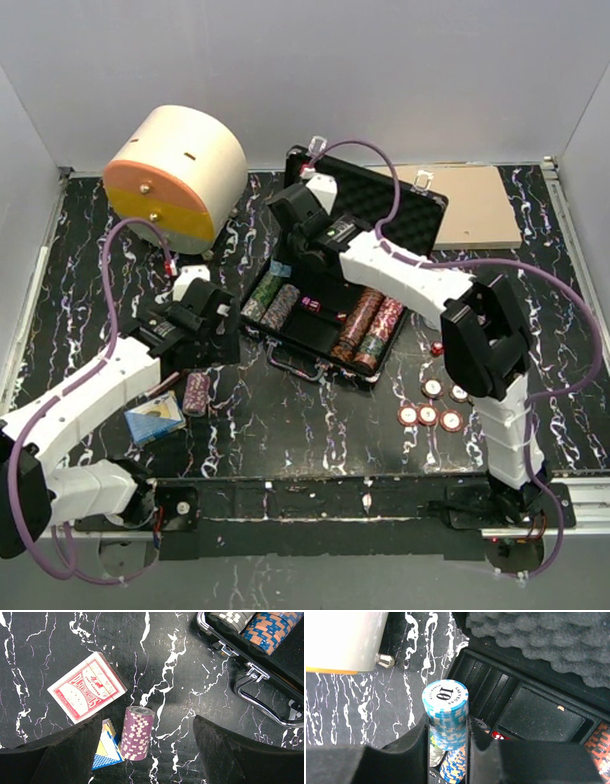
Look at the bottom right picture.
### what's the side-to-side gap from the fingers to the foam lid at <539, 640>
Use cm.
8.7 cm to the right

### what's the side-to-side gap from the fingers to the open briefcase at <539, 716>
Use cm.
12.3 cm to the right

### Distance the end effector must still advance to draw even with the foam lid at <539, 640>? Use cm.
around 5.7 cm

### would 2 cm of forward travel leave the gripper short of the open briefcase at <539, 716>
yep

